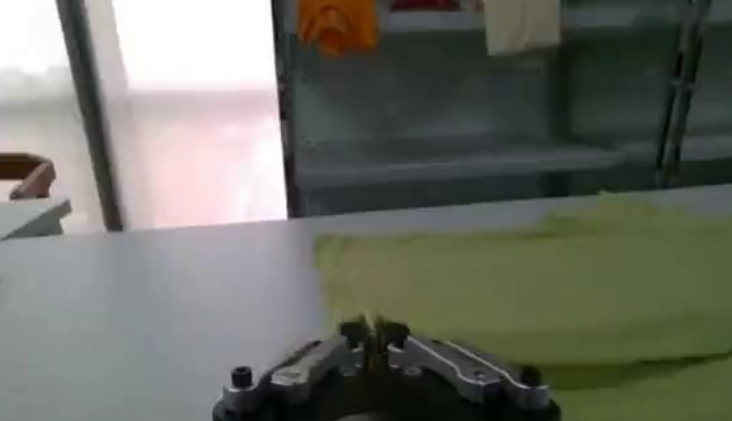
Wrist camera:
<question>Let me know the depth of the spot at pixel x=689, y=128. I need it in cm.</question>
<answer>165</answer>
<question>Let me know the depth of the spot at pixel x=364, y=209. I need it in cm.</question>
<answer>149</answer>
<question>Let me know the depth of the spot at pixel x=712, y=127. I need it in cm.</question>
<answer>167</answer>
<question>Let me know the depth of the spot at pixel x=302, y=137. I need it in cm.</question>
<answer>142</answer>
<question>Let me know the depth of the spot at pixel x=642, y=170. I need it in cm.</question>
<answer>122</answer>
